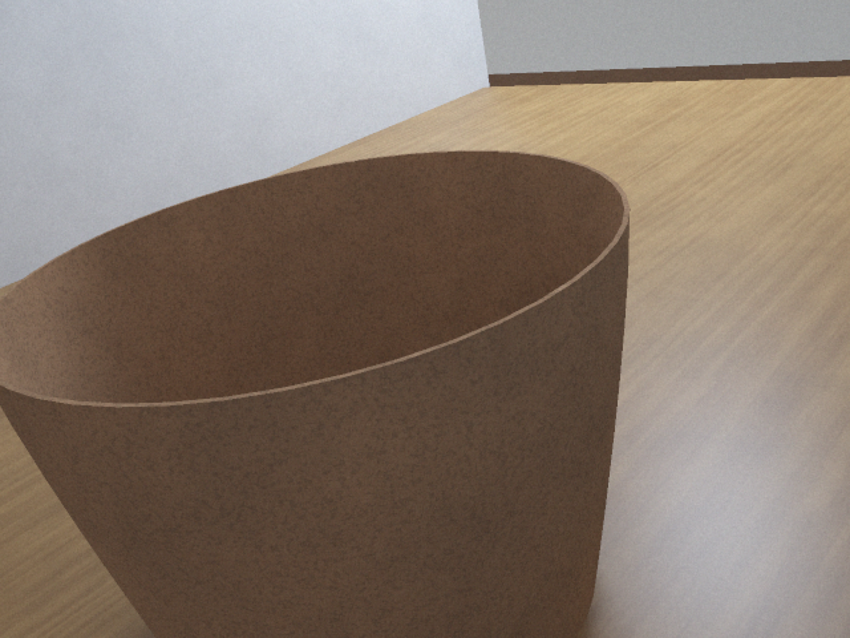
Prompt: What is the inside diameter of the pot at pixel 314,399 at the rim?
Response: About 235 millimetres

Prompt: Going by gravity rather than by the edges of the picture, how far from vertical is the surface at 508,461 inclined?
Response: About 9°

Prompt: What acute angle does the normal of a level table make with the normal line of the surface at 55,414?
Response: About 84°

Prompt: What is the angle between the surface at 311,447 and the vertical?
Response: About 6°

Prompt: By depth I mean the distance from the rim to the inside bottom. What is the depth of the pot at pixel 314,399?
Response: About 153 millimetres

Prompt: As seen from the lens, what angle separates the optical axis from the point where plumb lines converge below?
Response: About 66°

